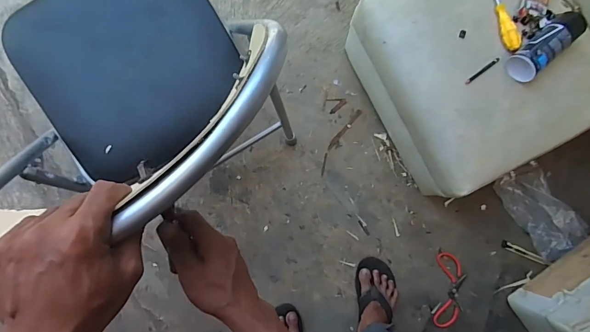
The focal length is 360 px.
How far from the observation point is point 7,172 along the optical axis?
1.680 feet

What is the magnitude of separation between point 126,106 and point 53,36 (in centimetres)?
16.5

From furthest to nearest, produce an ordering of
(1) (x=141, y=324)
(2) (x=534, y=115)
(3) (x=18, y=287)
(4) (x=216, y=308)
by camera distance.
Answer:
(1) (x=141, y=324), (2) (x=534, y=115), (4) (x=216, y=308), (3) (x=18, y=287)

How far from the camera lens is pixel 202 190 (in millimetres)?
1063

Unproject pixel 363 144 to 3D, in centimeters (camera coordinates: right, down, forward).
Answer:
(20.3, -6.3, 106.9)

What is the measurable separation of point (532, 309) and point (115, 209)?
3.437ft

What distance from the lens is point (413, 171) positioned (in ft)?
3.447

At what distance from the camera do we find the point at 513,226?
1068 mm

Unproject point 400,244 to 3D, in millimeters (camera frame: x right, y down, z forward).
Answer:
(308, 229, 1054)

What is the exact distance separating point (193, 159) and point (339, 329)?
2.959 ft

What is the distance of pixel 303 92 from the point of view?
1.087 metres

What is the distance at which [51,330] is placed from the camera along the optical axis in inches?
9.66

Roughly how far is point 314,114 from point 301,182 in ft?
0.684

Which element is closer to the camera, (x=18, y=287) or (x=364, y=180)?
(x=18, y=287)

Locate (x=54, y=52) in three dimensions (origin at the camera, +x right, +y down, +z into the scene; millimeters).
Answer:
(-415, -196, 624)

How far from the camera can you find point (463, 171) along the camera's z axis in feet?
2.563

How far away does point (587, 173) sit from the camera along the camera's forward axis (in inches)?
41.41

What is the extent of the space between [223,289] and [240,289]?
0.91 inches

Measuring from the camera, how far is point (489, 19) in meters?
0.787

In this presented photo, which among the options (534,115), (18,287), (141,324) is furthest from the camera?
(141,324)

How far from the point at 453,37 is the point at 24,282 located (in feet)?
2.762

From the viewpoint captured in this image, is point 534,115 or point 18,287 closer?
point 18,287

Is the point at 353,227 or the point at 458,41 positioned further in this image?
the point at 353,227
